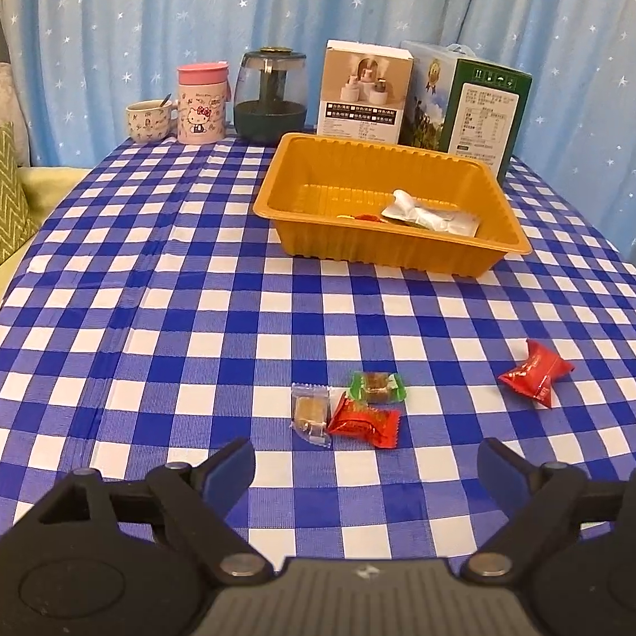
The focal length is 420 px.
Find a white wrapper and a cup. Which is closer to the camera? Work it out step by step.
White wrapper: at (429, 210), depth ≈ 47.3 cm
Cup: at (150, 120), depth ≈ 57.4 cm
Compare the depths: 47.3 < 57.4
Answer: white wrapper
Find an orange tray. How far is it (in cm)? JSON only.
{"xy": [322, 164], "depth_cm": 50.7}
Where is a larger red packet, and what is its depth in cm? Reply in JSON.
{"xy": [536, 374], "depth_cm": 31.8}
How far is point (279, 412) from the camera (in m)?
0.289
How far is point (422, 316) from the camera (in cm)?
38.5
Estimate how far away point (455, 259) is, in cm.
41.2
